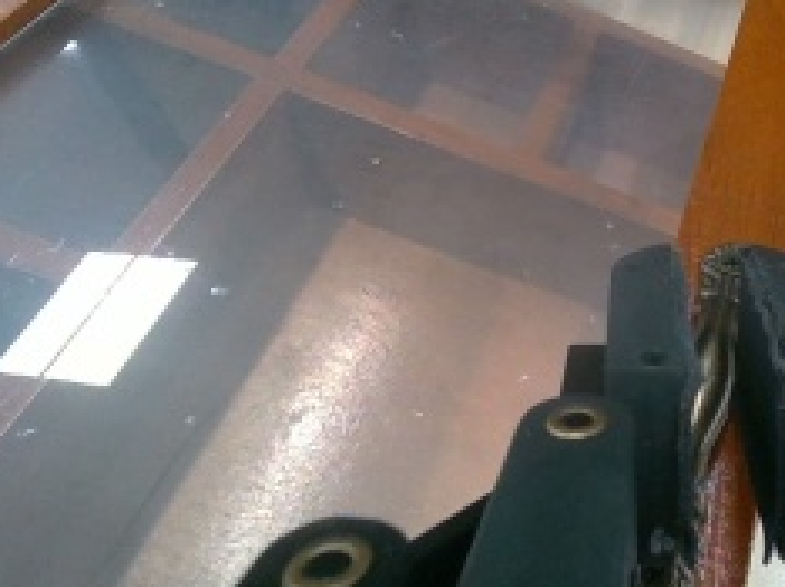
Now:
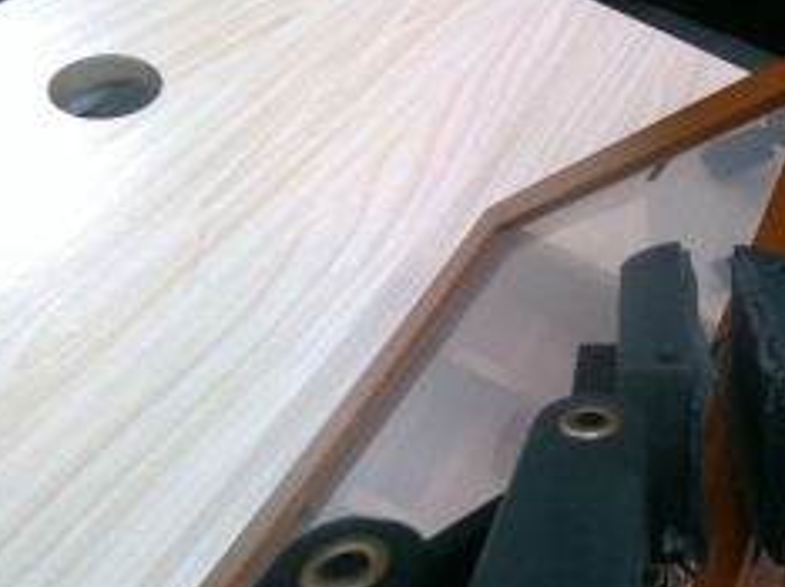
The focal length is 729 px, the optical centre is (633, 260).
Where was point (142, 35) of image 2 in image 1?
out of view
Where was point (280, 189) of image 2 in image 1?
out of view
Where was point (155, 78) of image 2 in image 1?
out of view
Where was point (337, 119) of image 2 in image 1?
out of view
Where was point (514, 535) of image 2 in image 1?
on the gripper
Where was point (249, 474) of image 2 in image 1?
out of view
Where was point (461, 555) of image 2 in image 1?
on the gripper
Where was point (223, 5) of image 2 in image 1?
out of view
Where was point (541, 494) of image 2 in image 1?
on the gripper
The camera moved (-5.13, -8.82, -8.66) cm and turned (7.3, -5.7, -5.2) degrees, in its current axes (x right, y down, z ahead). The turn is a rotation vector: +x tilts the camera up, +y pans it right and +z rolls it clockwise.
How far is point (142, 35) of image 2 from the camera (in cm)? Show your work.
Same point in image 1: out of view, so can't triangulate
Estimated depth ≈ 40.8 cm
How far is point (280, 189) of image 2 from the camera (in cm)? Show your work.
Same point in image 1: out of view, so can't triangulate
Estimated depth ≈ 37.0 cm
